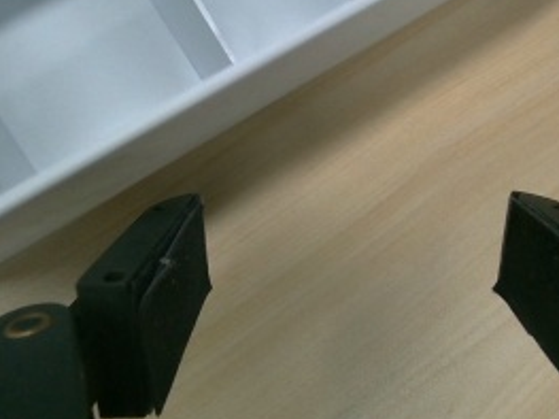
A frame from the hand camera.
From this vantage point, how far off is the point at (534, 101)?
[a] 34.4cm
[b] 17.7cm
[b]

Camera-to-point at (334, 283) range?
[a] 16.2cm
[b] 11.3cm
[a]

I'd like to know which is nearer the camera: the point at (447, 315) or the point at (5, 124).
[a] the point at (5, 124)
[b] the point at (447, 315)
[a]

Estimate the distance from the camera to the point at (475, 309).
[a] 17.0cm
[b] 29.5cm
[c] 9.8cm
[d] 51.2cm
[a]

